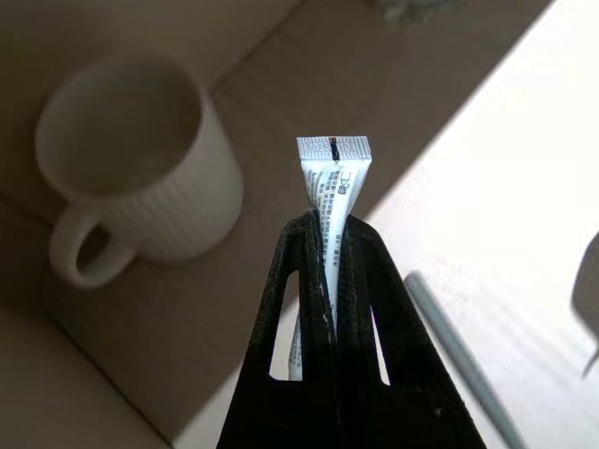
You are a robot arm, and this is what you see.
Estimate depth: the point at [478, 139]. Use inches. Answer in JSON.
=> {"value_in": 12.4}
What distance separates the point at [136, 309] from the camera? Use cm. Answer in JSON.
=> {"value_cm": 30.8}
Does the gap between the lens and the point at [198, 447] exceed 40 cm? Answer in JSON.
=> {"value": false}
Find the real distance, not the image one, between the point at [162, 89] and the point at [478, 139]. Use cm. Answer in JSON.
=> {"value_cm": 19.1}
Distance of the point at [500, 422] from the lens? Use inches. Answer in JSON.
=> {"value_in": 10.1}
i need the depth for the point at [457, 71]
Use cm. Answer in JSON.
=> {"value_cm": 33.3}
